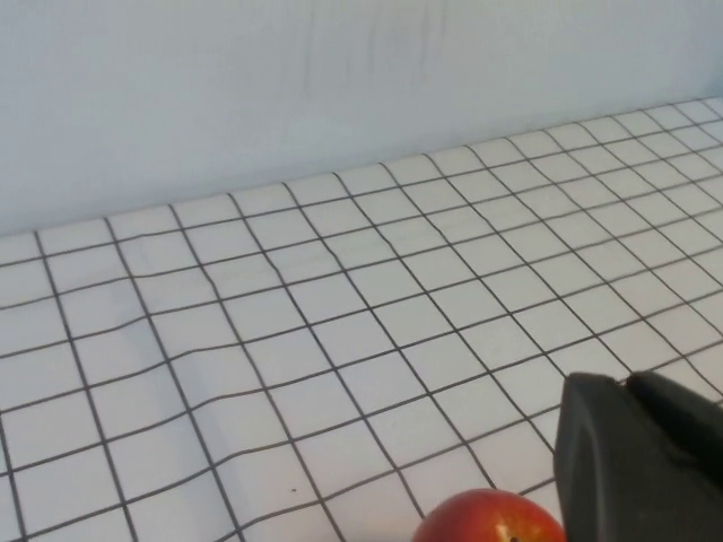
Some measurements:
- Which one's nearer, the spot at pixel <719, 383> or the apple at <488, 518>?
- The apple at <488, 518>, it seems.
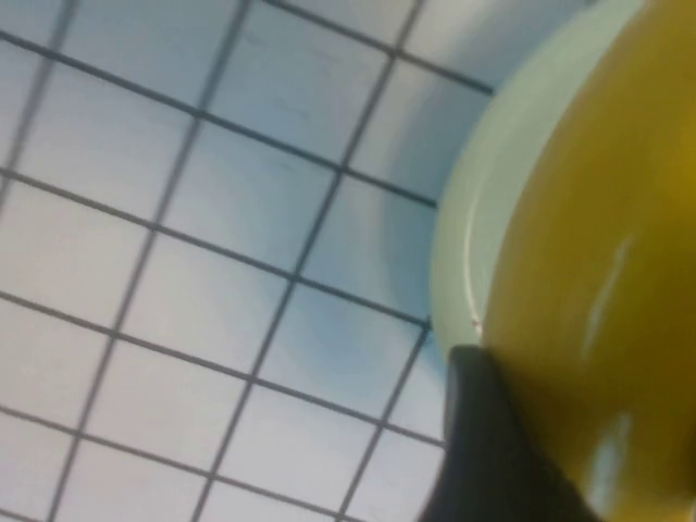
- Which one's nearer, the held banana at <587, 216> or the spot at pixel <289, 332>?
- The held banana at <587, 216>, it seems.
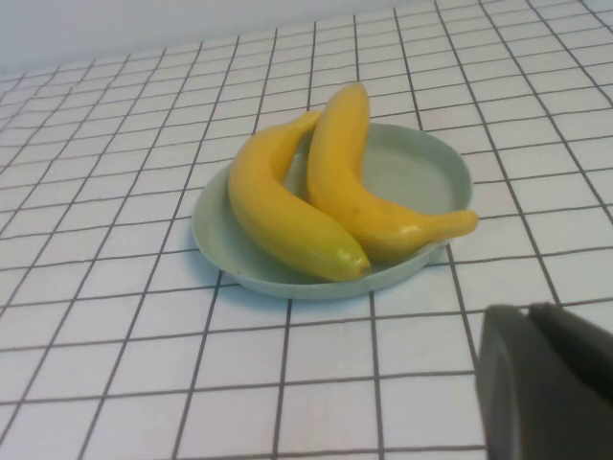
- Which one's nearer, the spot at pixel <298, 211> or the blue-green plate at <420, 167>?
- The spot at pixel <298, 211>, it seems.
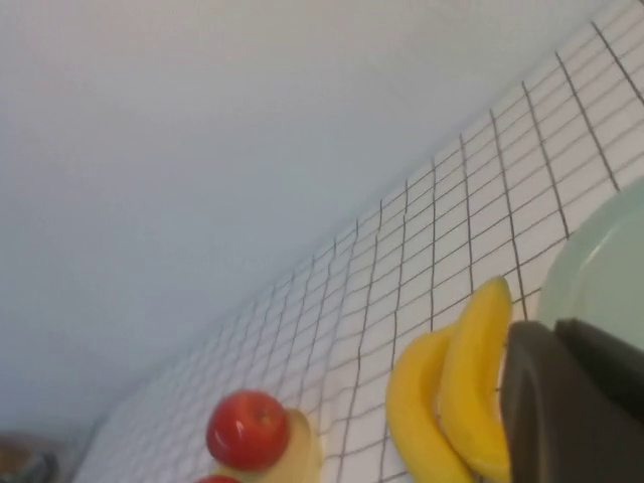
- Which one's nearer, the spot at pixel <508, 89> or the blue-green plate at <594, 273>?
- The blue-green plate at <594, 273>, it seems.
